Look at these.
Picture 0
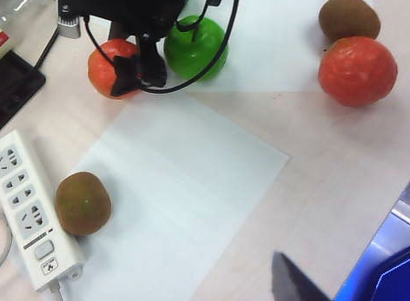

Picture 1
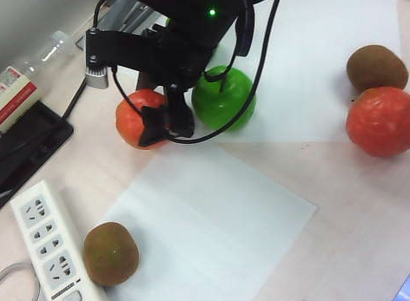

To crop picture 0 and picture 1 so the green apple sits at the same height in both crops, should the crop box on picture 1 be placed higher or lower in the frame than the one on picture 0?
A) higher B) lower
B)
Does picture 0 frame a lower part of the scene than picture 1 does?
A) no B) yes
B)
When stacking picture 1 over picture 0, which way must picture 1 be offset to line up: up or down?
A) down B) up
B)
